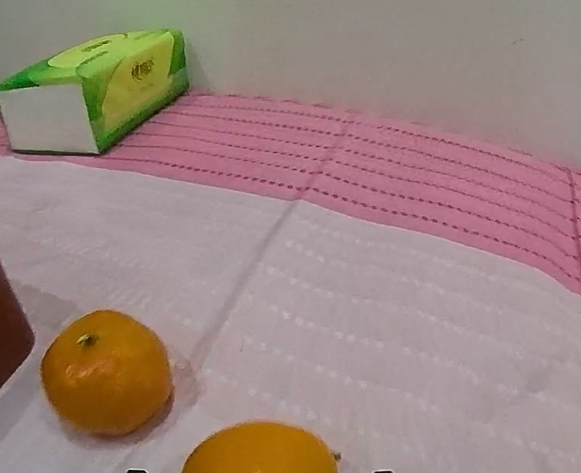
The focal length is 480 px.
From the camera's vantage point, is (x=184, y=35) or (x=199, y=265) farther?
(x=184, y=35)

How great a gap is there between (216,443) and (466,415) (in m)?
0.09

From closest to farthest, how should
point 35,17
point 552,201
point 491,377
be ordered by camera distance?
point 491,377
point 552,201
point 35,17

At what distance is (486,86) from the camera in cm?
31.2

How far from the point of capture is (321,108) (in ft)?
1.18

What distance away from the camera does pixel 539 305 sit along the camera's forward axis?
0.19 metres

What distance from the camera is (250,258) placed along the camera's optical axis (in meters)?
0.21

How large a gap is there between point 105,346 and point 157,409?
0.089ft

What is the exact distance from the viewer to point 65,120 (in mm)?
301

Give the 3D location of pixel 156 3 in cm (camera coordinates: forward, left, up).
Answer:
(37.3, 10.9, 21.2)

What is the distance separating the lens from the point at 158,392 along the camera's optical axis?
135 millimetres

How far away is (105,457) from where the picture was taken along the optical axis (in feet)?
0.42

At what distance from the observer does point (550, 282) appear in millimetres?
207

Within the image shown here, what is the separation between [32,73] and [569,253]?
365 millimetres

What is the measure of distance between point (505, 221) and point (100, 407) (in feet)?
0.72

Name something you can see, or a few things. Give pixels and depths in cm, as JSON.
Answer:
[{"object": "green tissue box", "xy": [96, 88], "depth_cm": 29.3}]

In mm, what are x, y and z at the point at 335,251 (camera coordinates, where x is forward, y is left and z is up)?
(217, -20, -6)

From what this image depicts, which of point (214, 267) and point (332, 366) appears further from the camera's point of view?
point (214, 267)
